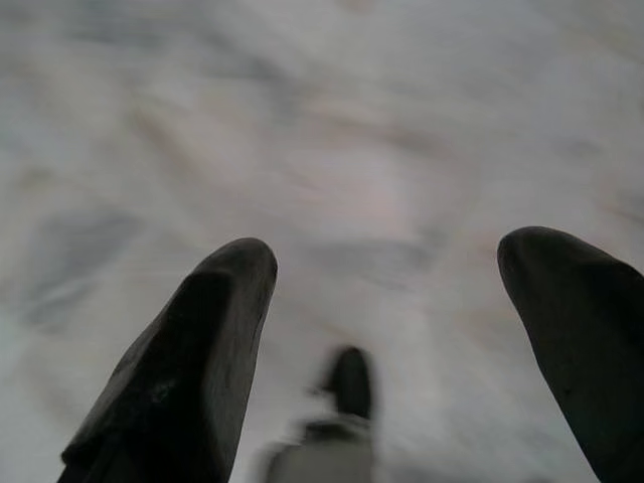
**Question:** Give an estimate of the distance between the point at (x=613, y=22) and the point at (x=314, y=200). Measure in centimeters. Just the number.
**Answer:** 71.2

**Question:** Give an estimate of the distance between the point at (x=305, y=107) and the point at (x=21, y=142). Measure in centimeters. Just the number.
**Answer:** 59.6

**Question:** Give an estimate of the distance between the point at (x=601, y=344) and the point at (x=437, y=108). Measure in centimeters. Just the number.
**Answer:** 82.7

